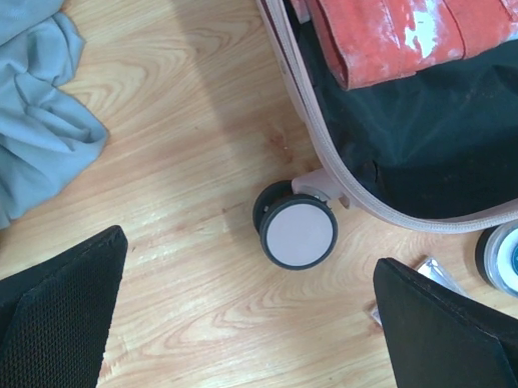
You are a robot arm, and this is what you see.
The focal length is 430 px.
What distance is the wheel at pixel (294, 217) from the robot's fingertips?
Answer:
about 14.7 cm
